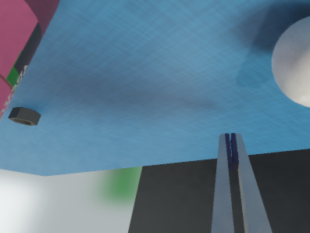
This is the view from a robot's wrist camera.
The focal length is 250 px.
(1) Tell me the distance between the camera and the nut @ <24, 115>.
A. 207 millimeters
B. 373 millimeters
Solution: A
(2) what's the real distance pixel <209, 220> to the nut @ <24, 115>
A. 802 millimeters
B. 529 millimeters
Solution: B
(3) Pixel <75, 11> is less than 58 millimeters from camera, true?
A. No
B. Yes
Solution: A
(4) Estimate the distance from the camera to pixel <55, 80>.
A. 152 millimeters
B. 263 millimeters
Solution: A
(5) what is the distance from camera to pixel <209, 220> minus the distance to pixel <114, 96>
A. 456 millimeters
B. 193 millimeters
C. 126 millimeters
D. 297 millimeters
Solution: A
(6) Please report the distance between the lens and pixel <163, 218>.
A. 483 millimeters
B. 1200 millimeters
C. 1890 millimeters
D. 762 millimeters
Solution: D
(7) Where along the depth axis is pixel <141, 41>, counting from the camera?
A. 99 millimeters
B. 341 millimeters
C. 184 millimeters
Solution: A
